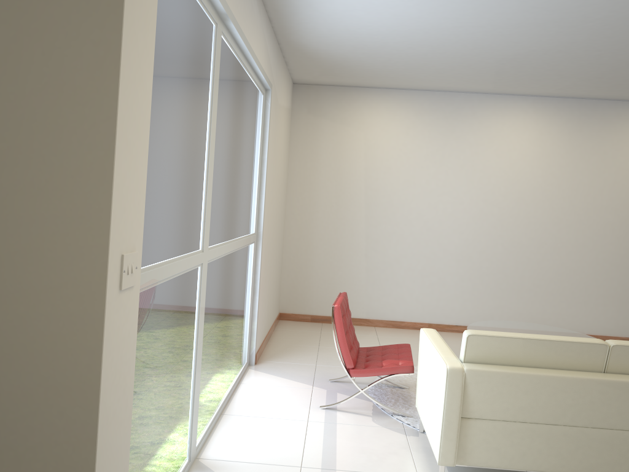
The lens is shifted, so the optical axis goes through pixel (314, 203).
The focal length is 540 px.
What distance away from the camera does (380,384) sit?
487 cm

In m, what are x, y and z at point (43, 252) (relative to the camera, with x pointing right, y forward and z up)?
(-0.75, 1.51, -0.14)

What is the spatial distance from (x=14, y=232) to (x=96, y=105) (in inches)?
16.6

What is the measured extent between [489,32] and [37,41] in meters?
4.19

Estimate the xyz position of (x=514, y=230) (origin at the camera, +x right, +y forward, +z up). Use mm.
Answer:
(2642, 7185, -355)

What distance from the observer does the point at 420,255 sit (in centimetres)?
724

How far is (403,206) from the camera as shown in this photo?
725 centimetres

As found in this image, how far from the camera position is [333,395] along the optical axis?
178 inches

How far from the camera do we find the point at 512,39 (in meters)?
4.98

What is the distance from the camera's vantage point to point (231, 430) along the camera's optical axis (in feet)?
12.2

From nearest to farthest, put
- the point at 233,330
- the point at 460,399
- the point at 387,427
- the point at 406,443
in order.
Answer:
the point at 460,399 → the point at 406,443 → the point at 387,427 → the point at 233,330

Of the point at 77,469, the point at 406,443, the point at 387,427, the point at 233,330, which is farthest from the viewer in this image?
the point at 233,330

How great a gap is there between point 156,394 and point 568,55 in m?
4.88

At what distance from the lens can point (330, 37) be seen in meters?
5.25

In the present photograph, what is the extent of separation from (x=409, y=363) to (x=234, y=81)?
2.49m

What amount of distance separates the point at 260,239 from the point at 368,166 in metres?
2.55

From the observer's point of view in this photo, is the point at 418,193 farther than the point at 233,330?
Yes

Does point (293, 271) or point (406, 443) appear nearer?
point (406, 443)

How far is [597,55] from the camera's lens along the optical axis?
209 inches

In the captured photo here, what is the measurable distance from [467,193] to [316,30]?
330cm

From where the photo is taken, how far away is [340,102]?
730cm

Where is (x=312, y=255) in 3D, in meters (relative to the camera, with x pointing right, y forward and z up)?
(-0.03, 7.31, -0.69)

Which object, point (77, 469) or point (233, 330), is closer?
point (77, 469)
